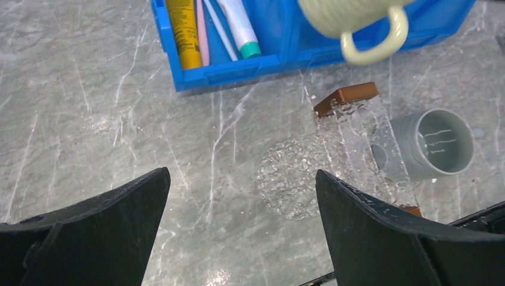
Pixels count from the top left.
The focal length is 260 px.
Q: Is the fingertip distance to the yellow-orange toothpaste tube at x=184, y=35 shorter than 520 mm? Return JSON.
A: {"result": true}
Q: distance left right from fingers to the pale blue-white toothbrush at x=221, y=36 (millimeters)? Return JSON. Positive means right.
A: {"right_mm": -42}
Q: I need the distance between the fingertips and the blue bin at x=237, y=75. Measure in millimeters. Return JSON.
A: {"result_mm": 229}
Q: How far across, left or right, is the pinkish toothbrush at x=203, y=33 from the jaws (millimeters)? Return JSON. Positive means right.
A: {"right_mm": -68}
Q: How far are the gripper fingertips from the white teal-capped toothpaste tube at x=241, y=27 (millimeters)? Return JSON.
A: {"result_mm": 287}
